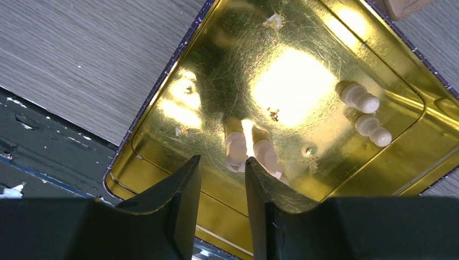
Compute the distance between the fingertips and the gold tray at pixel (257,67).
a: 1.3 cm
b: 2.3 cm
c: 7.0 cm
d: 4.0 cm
c
